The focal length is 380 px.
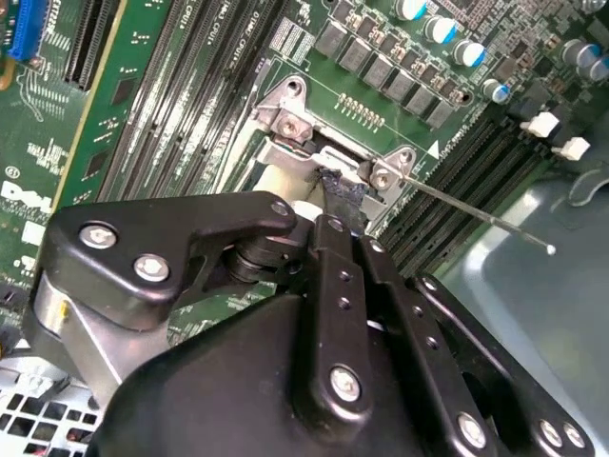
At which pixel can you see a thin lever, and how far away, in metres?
[485, 218], 0.120 metres

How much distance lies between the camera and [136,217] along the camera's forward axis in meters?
0.08

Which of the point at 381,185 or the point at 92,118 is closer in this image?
the point at 92,118

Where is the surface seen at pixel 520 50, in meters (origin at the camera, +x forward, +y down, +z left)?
(0.142, -0.067, -0.082)

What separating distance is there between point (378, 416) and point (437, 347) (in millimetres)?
24

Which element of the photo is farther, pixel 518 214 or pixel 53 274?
pixel 518 214

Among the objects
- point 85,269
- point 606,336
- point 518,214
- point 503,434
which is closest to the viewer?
point 85,269

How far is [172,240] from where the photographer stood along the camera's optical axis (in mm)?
79

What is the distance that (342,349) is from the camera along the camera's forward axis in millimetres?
68

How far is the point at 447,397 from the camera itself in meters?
0.07

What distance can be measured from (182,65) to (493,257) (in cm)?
16.3

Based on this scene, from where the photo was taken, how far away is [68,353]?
2.80 inches

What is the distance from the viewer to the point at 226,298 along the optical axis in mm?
200

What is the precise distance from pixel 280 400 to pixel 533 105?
0.14 metres

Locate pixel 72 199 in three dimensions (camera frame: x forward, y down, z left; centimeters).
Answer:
(13.6, -1.0, 8.3)

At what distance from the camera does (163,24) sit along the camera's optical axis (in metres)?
0.13

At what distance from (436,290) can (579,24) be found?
11.5cm

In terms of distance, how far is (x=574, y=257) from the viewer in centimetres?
15.0
